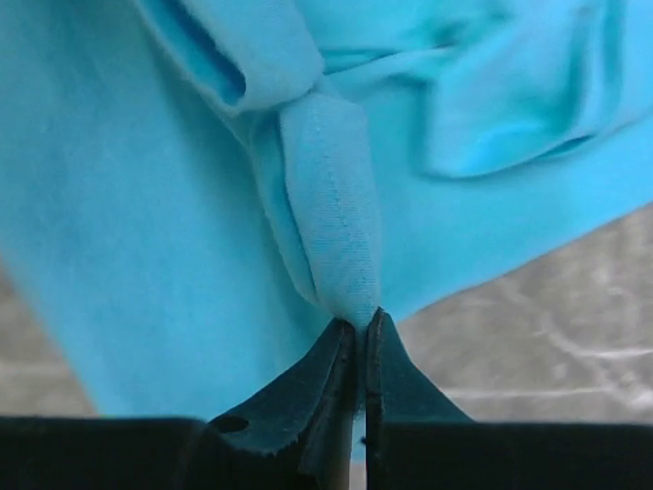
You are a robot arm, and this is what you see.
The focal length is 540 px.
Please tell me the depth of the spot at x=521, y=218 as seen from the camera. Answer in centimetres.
about 22.5 centimetres
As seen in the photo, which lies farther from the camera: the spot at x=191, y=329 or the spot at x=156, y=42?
the spot at x=191, y=329
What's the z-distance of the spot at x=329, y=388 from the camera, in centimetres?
about 9.2 centimetres
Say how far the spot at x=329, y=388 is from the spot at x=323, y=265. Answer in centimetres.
about 5.0 centimetres
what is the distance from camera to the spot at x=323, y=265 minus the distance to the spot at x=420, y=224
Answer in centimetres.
about -8.2 centimetres
